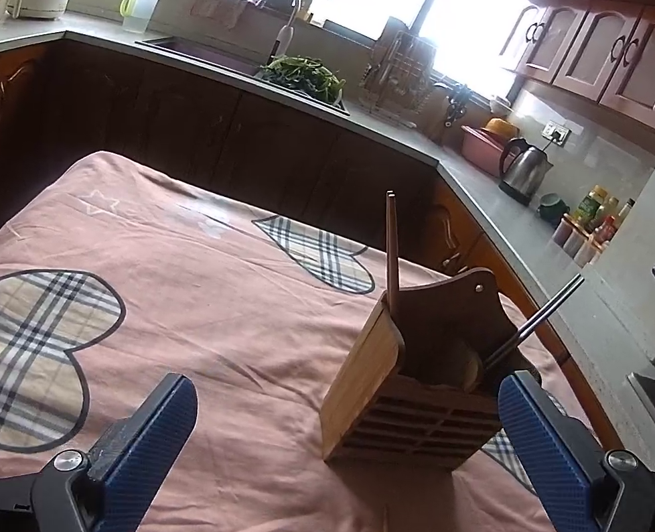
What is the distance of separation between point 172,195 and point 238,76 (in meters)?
0.837

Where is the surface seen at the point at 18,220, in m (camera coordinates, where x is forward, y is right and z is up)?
(0.394, -0.373, 0.054)

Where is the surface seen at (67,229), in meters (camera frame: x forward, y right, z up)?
(0.412, -0.303, 0.041)

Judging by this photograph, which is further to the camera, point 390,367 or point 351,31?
point 351,31

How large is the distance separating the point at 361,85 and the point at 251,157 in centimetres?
60.2

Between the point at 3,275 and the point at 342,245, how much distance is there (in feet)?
1.611

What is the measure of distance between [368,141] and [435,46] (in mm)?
642

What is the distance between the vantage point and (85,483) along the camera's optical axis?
0.064 metres

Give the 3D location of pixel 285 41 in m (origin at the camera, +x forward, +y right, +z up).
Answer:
(1.535, -0.181, 0.931)

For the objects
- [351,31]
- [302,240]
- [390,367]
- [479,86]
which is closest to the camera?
[390,367]

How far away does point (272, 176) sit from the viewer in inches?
56.26

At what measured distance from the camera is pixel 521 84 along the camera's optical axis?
6.325 ft

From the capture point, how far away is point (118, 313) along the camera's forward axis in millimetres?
358

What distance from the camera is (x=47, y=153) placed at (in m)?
1.273

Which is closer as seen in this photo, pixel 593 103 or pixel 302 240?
pixel 302 240

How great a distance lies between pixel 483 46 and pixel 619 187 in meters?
1.116

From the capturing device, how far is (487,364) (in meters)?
0.352

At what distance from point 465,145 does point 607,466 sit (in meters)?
1.900

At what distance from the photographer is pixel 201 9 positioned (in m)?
1.518

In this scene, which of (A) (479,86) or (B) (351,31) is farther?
(A) (479,86)

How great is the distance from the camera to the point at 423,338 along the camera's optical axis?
33.0 centimetres

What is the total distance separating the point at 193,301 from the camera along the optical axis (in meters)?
0.420

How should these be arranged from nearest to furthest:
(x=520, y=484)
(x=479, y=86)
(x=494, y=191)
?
(x=520, y=484)
(x=494, y=191)
(x=479, y=86)
